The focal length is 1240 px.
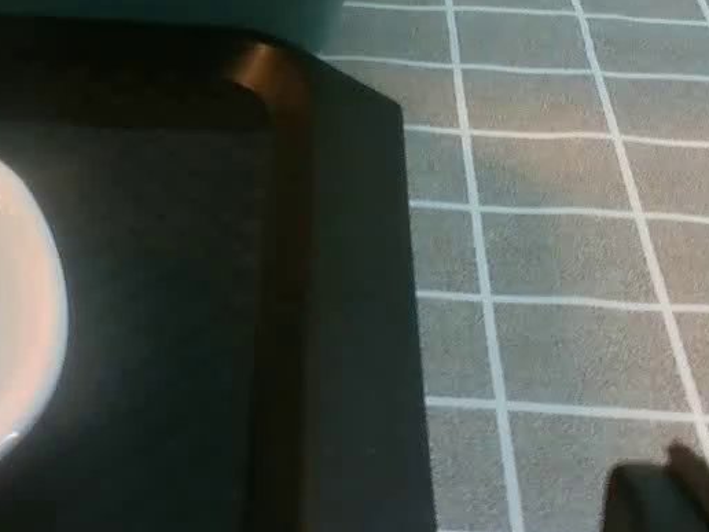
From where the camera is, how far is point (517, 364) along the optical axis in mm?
333

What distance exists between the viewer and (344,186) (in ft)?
1.07

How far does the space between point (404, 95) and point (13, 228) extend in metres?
0.17

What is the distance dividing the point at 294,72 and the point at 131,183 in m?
0.06

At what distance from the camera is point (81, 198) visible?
36.5cm

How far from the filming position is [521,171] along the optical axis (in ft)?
1.31

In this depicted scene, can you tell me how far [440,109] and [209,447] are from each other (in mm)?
171

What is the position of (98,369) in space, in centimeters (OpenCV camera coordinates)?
(-6.4, 2.6, 31.2)

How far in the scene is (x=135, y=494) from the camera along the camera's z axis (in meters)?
0.28

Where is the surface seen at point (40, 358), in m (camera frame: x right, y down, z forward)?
(-0.067, 0.020, 0.267)

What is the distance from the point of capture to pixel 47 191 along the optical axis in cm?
36.6

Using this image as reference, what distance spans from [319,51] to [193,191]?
0.309 feet

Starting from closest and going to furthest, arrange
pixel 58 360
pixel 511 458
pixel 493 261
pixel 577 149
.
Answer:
pixel 58 360, pixel 511 458, pixel 493 261, pixel 577 149

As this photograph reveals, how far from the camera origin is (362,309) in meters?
0.29

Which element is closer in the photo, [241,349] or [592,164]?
[241,349]

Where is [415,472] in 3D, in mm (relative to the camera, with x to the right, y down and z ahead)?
(12, 42, 255)

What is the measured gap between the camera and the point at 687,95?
1.438 ft

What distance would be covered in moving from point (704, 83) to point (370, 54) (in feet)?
0.39

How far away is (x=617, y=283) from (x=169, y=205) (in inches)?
5.20

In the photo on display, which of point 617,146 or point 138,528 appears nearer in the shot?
point 138,528

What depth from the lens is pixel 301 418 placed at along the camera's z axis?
266mm

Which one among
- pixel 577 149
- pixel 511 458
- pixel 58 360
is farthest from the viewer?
pixel 577 149

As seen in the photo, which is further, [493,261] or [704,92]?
[704,92]
